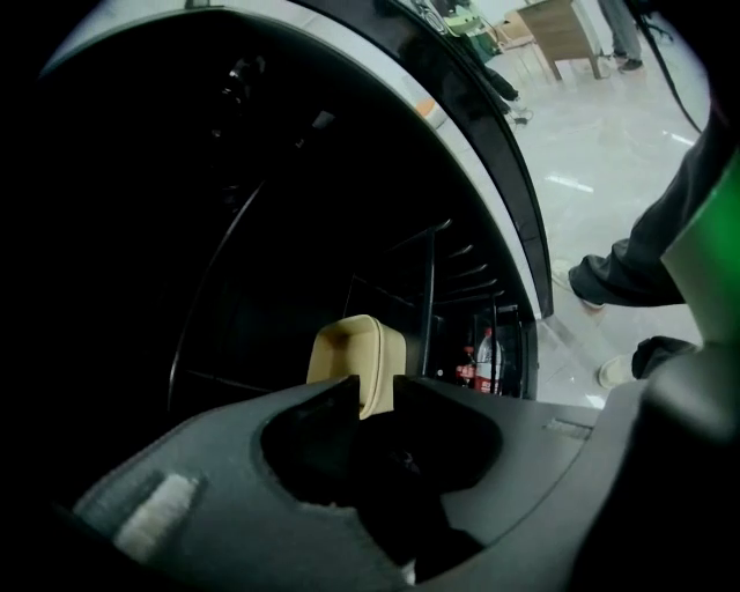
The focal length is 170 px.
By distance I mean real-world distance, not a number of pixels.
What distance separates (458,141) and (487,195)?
0.270ft

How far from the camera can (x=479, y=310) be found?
48.6cm

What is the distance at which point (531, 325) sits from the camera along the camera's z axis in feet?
1.73

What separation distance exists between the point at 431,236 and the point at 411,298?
0.28 meters

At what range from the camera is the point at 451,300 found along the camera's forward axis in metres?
0.47

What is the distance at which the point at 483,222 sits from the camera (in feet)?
0.70

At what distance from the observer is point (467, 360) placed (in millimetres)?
461

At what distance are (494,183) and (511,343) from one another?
1.687ft

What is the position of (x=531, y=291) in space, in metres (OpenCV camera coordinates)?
(0.427, -0.003, 0.372)

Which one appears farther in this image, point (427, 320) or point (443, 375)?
point (443, 375)

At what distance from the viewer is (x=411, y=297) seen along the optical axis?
1.582 feet

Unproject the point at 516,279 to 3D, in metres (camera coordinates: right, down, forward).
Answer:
(0.323, -0.031, 0.326)

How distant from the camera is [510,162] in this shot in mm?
143

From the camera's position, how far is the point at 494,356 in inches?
13.47

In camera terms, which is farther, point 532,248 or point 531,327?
point 531,327

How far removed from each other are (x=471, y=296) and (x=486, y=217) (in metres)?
0.27
